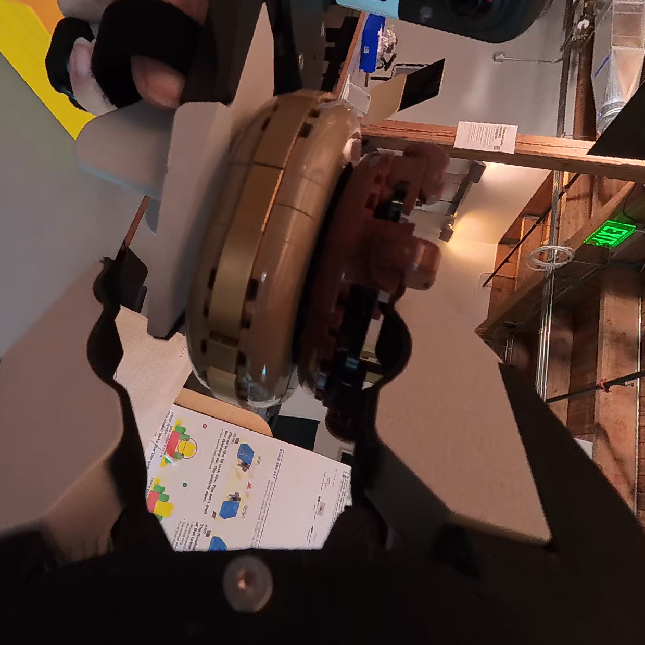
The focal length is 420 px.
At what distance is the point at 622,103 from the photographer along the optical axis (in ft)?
13.016

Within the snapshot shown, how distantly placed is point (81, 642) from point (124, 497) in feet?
0.092

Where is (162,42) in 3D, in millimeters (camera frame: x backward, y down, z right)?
(-117, -87, -50)

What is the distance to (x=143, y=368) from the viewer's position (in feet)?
2.003

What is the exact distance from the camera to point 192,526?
1.989 ft

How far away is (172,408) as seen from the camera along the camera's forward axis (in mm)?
633

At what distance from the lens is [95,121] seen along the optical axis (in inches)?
4.87

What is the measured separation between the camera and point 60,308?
95 millimetres

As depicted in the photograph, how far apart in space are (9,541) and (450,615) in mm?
57

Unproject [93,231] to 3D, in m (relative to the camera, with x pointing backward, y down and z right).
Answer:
(-0.606, -0.144, -0.369)

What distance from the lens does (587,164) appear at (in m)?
3.458

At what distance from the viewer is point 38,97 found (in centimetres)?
44.4

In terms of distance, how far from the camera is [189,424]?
2.088ft

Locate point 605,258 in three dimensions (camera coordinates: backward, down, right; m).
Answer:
(-4.556, -0.651, 2.645)

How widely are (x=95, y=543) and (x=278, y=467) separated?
2.070ft
